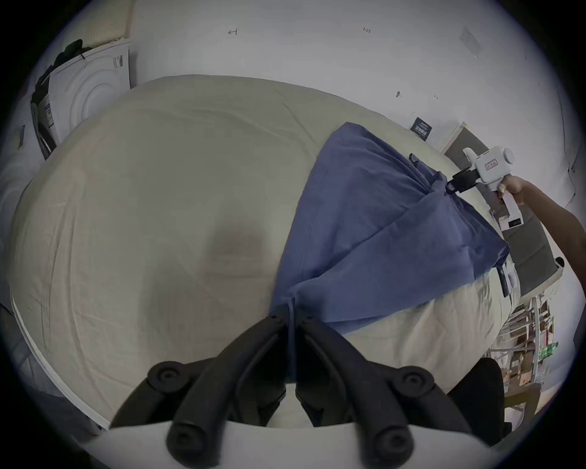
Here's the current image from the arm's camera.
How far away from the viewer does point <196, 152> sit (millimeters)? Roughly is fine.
189 mm
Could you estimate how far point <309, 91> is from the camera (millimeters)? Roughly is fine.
606 mm
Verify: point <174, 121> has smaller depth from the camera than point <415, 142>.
Yep
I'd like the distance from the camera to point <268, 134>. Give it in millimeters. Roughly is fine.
251 mm
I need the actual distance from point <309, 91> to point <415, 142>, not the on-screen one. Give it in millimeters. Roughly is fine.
548 mm
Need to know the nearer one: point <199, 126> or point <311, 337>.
Point <311, 337>
